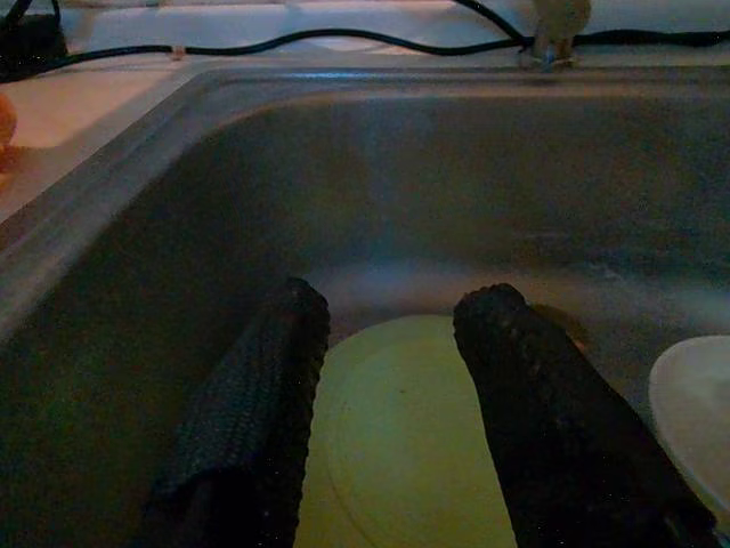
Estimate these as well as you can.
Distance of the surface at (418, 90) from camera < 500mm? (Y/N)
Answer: Y
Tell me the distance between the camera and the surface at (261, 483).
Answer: 58mm
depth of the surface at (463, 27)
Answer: 359mm
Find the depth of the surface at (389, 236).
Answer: 362mm
